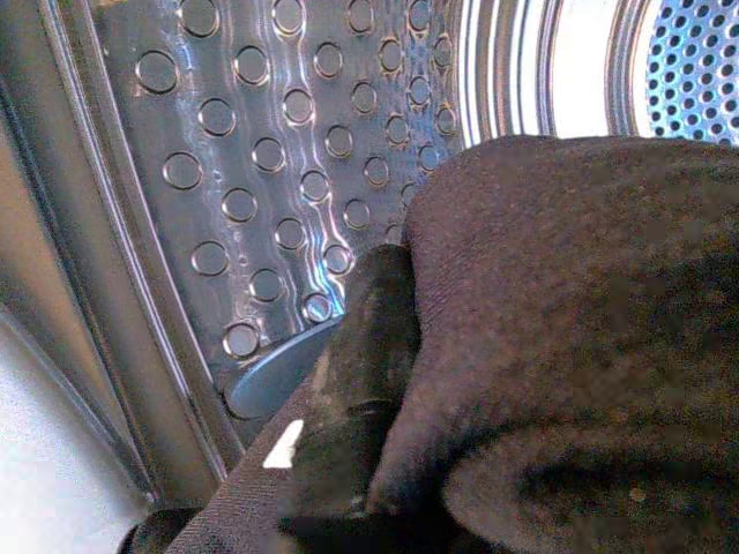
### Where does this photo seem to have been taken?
Inside a washer or dryer drum

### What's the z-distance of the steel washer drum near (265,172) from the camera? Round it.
27 centimetres

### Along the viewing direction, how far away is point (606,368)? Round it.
5 centimetres

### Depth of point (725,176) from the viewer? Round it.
6 centimetres

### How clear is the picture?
It is somewhat grainy and soft, with bright glare on the shiny metal.

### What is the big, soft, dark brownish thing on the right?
A bunched piece of dark fabric

